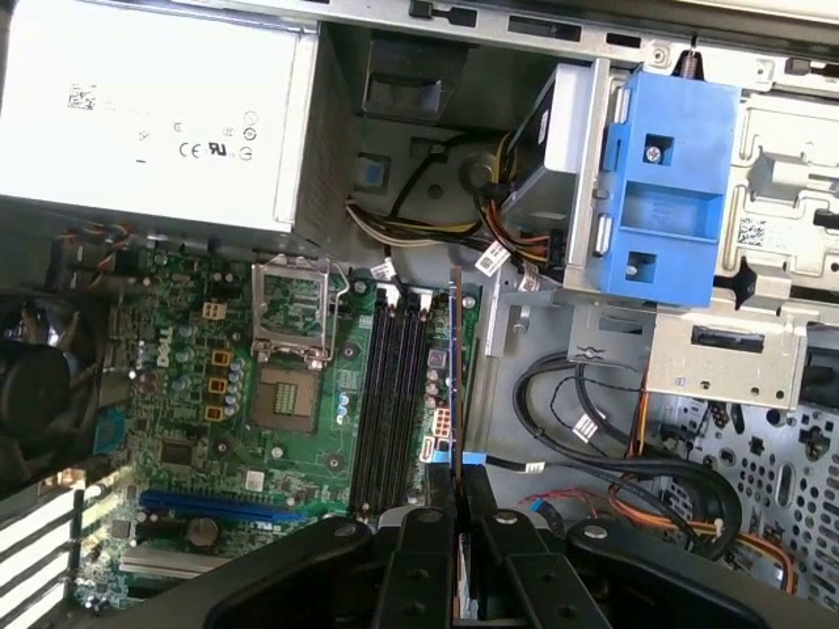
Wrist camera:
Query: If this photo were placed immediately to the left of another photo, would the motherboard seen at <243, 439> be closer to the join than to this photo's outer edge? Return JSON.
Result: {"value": "no"}
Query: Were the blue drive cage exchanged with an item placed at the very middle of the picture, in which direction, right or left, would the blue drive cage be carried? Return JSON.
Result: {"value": "left"}
